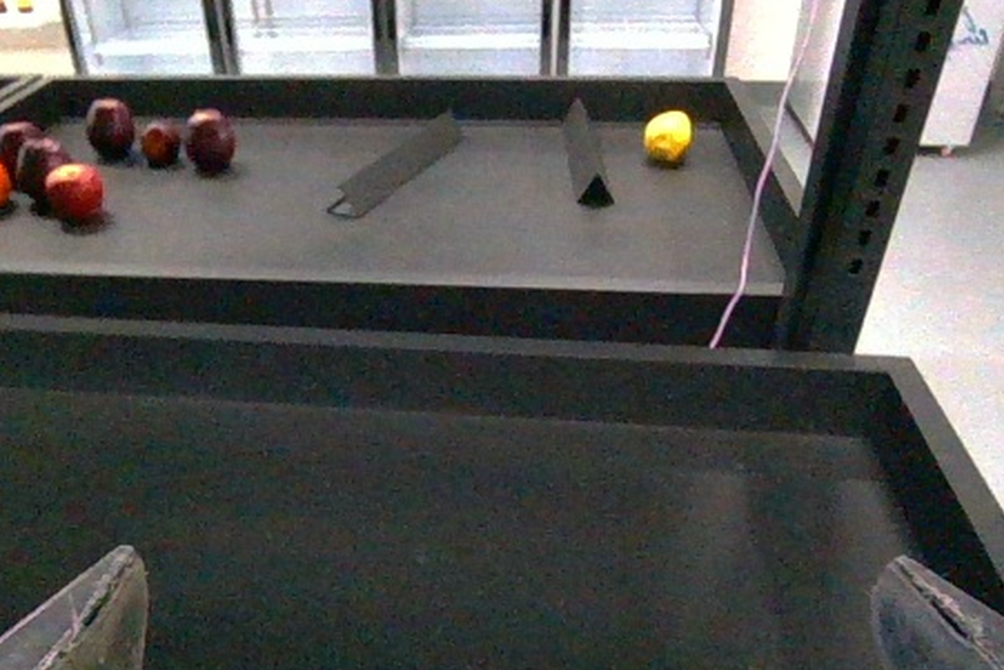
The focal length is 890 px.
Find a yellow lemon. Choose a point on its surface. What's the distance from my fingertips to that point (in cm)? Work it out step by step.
Where the fingertips would meet: pixel (506, 586), depth ≈ 10.0 cm
Yellow lemon: pixel (671, 139), depth ≈ 125.7 cm
Ahead = object depth − fingertip depth = 125.7 − 10.0 = 115.7 cm
Right of the fingertips ≈ 32.5 cm
Down from the fingertips ≈ -37.5 cm
Straight-line distance = √(ahead² + right² + down²) = √(115.7² + 32.5² + (-37.5)²) = 125.9 cm
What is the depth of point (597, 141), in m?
1.26
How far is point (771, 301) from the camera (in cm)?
81.9
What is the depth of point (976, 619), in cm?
8.6
